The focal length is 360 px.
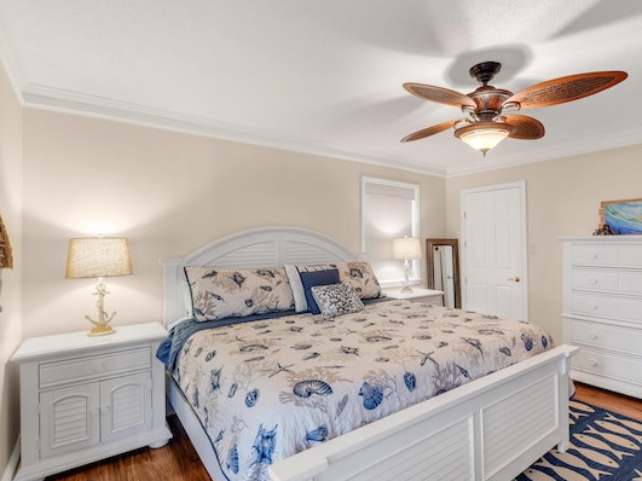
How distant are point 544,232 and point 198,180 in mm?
3669

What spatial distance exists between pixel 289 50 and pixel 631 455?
3.26m

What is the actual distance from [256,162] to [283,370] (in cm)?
229

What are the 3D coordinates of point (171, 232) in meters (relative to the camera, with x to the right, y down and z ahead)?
(-1.21, -0.06, 2.98)

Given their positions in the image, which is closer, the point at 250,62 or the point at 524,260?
the point at 250,62

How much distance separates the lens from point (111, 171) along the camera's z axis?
9.10 ft

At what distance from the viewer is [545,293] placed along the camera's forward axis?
3.85 metres

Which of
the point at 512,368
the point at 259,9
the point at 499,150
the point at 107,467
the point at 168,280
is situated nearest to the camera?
the point at 259,9

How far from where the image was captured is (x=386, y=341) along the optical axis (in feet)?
6.61

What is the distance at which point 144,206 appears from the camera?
2.89m

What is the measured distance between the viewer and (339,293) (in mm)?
2859

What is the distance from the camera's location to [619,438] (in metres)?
2.38

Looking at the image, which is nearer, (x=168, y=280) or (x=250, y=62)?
(x=250, y=62)

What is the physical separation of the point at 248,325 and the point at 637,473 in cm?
255

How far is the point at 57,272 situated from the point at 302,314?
1735mm

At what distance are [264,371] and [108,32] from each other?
5.98 feet

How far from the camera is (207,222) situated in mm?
3153

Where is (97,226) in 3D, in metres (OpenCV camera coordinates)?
(-1.63, -0.10, 2.71)

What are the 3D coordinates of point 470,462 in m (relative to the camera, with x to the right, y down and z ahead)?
(0.74, 1.09, 1.72)

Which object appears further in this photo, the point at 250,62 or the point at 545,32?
the point at 250,62

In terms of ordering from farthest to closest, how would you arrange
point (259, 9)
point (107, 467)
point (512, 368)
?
point (107, 467) → point (512, 368) → point (259, 9)

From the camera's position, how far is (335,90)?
2433mm

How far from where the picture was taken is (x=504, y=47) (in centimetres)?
183
